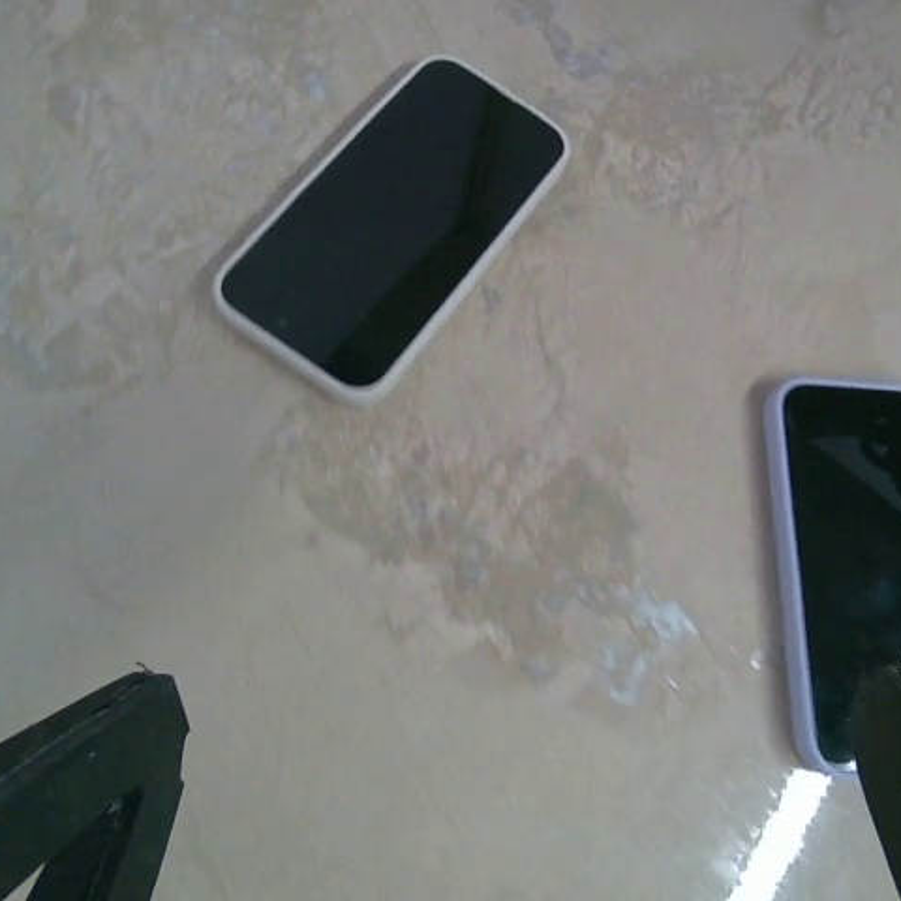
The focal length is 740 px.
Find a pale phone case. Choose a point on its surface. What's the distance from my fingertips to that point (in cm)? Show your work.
Where the fingertips would meet: at (517, 712), depth: about 9.5 cm
Pale phone case: at (361, 395), depth: about 26.1 cm
Forward = object depth - fingertip depth = 26.1 - 9.5 = 16.6 cm
Right of the fingertips: about -5.3 cm
Down from the fingertips: about -5.4 cm
Distance = sqrt(forward^2 + right^2 + down^2) = sqrt(16.6^2 + (-5.3)^2 + (-5.4)^2) = 18.2 cm
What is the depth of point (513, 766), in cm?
24.6
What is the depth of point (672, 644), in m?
0.27
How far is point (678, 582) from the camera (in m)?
0.27
